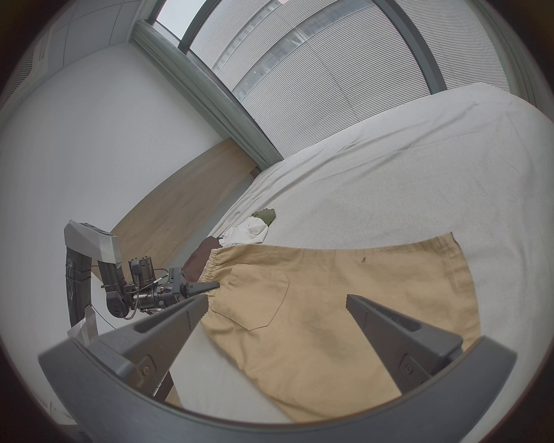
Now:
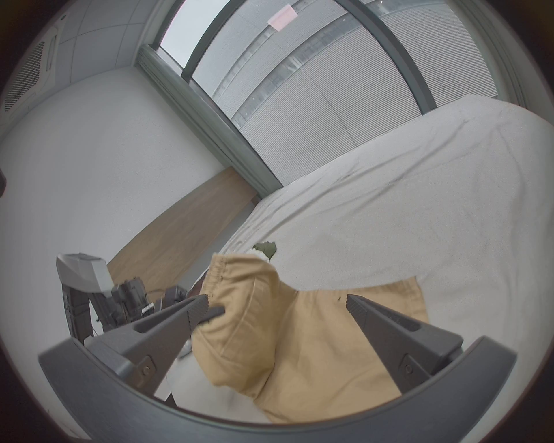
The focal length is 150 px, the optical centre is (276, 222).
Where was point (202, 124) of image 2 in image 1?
[200, 95]
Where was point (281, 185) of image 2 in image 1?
[282, 158]
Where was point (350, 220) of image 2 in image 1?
[355, 185]
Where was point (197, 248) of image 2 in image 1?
[195, 220]
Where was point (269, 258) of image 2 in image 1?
[268, 224]
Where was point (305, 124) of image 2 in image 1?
[308, 95]
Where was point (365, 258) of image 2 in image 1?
[371, 220]
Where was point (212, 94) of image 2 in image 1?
[212, 66]
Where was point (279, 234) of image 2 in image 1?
[278, 201]
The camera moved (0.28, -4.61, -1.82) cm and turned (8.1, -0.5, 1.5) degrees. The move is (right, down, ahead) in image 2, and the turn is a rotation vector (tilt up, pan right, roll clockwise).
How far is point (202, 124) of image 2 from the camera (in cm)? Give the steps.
Same point in image 1: (200, 95)
Lens distortion: too large to triangulate
Depth ≈ 115.8 cm
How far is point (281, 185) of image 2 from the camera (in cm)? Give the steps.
Same point in image 1: (282, 158)
Lens distortion: small
With the camera's turn undone = (282, 158) rotated by (-8.1, 0.5, -1.5) degrees = (282, 182)
Parallax in y = 182 - 185 = -3 px, too small to triangulate
Depth ≈ 138.7 cm
